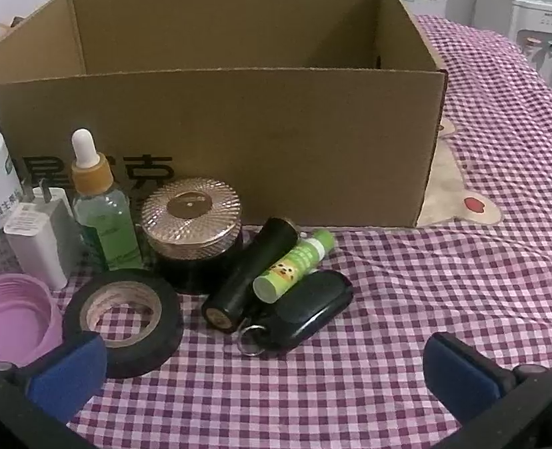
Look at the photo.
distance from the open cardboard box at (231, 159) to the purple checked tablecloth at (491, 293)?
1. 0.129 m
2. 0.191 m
2
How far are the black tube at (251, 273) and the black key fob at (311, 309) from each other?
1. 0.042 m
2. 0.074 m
1
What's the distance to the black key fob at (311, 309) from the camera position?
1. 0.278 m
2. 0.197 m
1
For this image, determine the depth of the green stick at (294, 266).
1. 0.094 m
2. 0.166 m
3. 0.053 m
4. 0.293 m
4
